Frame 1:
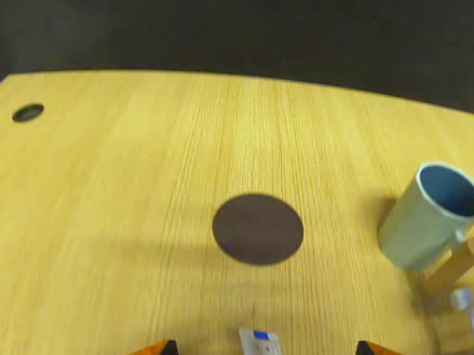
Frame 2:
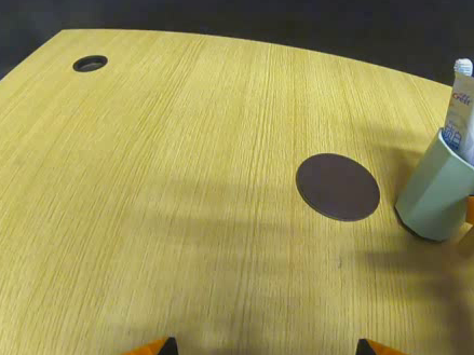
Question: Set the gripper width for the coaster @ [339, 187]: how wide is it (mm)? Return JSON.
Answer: {"estimate_mm": 88}

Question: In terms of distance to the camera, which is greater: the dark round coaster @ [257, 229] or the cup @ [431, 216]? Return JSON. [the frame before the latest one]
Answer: {"estimate": "dark round coaster"}

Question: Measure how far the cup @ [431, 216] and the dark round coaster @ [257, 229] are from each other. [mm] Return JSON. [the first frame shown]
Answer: {"estimate_mm": 161}

